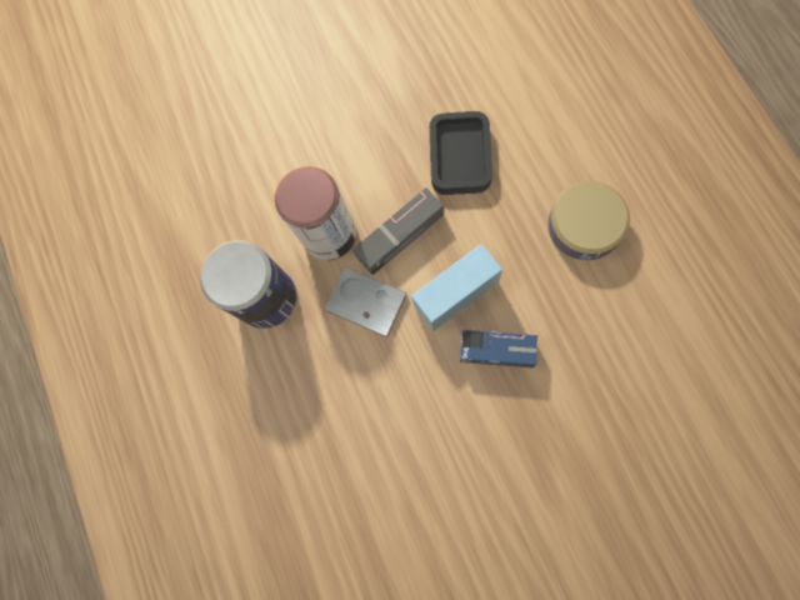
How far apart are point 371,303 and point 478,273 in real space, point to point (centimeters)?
13
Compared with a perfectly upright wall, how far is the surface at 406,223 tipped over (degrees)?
90
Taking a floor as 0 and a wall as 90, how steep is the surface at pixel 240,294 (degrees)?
0
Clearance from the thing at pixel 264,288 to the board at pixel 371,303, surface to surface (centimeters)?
4
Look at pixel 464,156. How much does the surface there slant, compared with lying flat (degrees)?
0
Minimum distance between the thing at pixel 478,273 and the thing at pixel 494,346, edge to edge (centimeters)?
2
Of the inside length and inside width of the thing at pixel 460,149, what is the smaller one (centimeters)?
6
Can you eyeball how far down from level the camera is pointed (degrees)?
76
